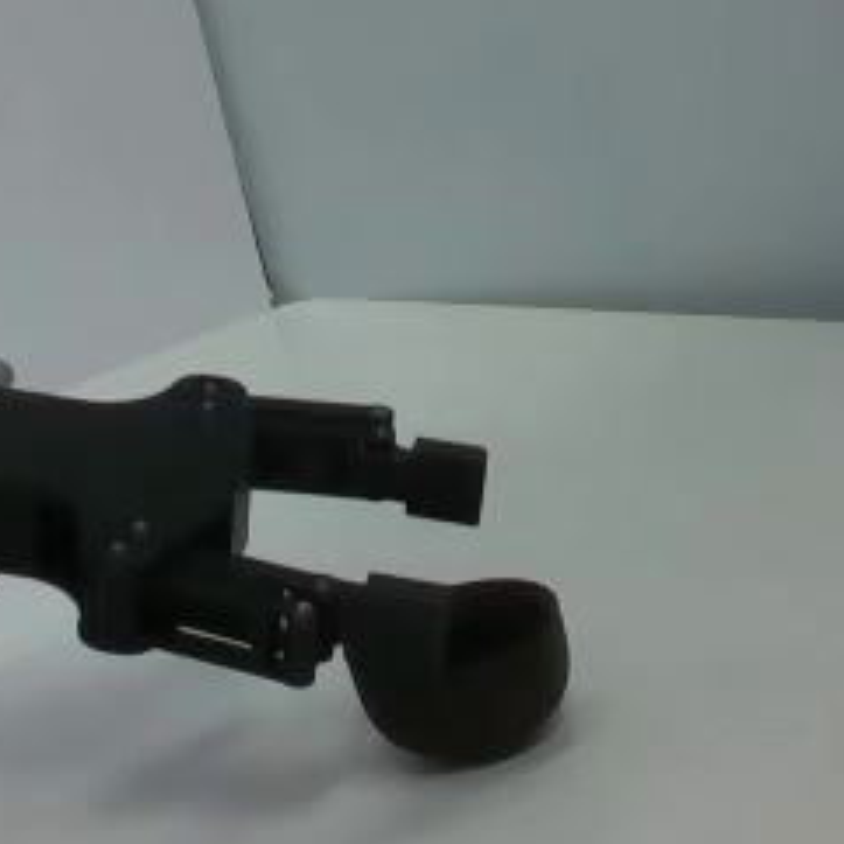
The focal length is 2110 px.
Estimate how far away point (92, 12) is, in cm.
97.4
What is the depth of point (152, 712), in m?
0.557
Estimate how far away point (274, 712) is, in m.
0.537
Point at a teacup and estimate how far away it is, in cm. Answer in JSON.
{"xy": [453, 660], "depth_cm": 46.2}
